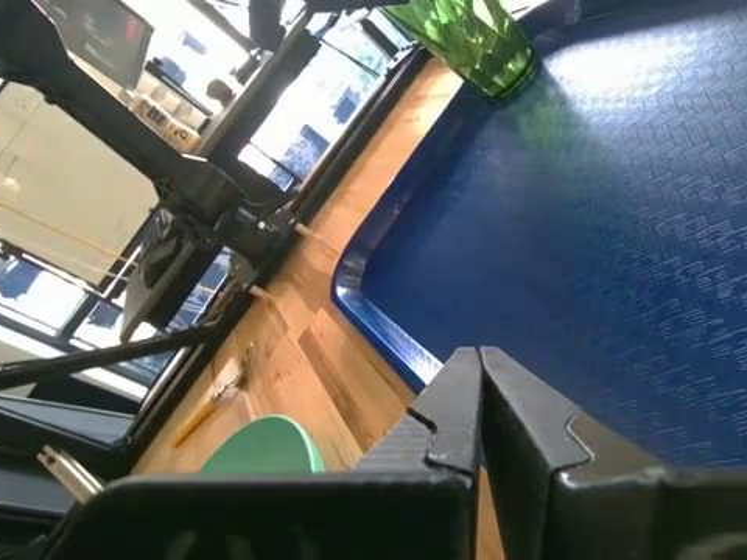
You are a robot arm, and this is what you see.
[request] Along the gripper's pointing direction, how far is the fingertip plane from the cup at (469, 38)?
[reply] 0.392 m.
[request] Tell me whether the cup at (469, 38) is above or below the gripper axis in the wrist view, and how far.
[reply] Up 0.101 m.
